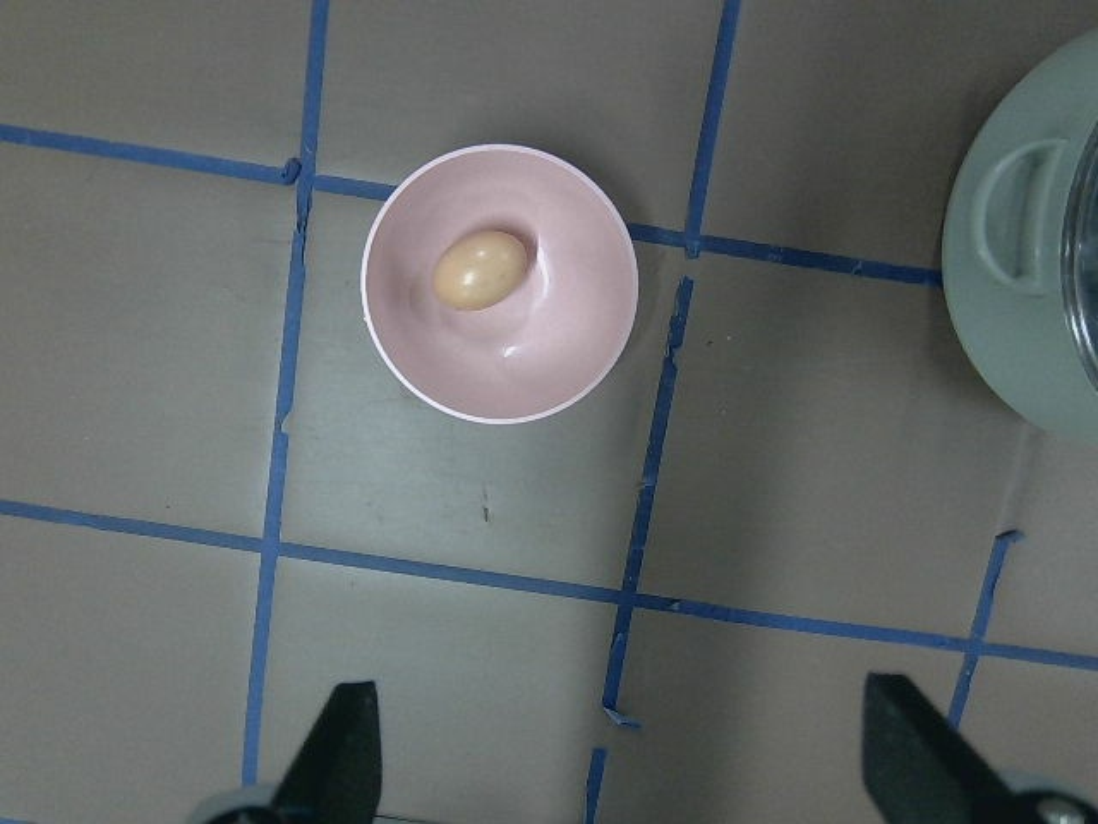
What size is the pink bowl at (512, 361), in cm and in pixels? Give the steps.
True span ≈ 15.0 cm
Opposite edges: (500, 145), (500, 423)
Apparent span = 423 - 145 = 278 px
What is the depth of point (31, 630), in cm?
54.1
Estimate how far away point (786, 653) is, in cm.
54.3
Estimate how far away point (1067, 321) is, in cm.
37.4
